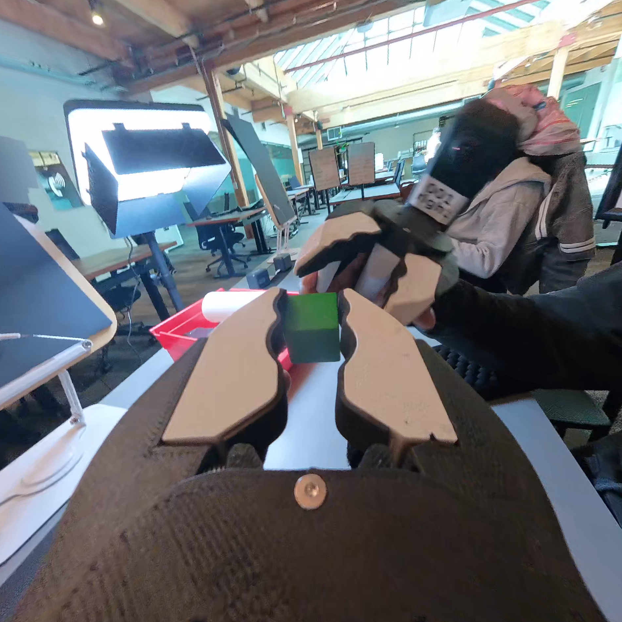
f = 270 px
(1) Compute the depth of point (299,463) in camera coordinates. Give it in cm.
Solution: The camera is 34.7 cm from point (299,463).
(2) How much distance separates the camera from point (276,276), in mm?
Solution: Depth: 1022 mm.
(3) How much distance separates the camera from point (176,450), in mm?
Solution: 60 mm from the camera.
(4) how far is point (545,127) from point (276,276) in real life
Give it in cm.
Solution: Close to 94.9 cm.
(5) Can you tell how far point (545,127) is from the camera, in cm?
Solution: Maybe 77.2 cm.
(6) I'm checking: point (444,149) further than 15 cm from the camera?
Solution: Yes
